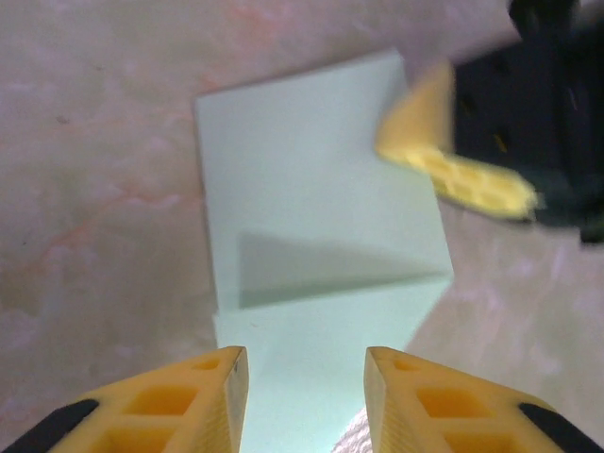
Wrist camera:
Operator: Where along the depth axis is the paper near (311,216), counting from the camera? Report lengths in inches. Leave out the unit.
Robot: 6.4
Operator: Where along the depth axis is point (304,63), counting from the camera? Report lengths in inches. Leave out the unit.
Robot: 8.2
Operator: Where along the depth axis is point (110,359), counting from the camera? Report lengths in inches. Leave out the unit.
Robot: 5.8
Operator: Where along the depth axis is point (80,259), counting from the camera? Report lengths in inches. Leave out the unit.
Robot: 5.9
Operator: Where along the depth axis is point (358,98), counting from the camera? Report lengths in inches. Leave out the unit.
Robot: 6.8
